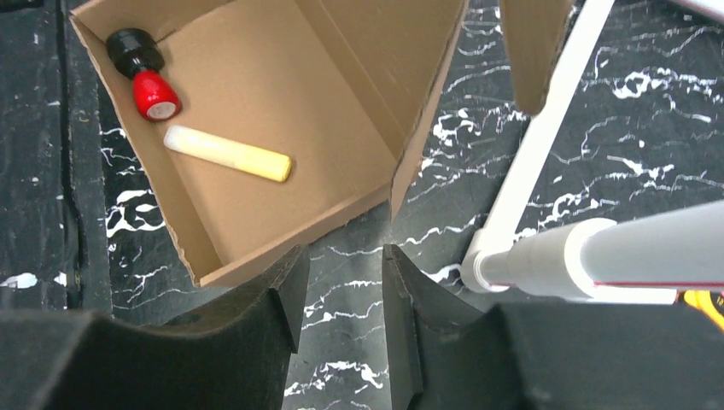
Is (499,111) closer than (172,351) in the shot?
No

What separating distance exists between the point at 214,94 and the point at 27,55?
0.20 m

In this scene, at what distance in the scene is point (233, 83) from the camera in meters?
0.36

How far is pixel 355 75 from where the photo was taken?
1.031 ft

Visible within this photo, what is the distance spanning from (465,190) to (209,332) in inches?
12.22

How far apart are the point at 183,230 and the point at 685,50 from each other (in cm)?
51.9

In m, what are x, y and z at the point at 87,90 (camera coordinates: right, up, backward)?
(-0.271, 0.117, -0.361)

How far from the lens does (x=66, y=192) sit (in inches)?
13.26

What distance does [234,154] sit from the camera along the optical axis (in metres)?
0.32

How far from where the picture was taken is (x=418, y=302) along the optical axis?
0.276 ft

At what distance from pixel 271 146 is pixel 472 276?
0.682ft

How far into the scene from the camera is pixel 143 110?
1.050 ft

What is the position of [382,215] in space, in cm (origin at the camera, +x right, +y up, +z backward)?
(1.8, -0.6, -33.4)

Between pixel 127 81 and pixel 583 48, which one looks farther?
pixel 583 48

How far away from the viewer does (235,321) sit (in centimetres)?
7.1

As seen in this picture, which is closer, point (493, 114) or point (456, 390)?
point (456, 390)

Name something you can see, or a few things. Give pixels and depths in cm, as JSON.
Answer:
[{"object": "box", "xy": [283, 93], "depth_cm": 35.2}, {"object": "table", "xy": [341, 290], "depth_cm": 31.8}]

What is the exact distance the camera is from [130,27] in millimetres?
329
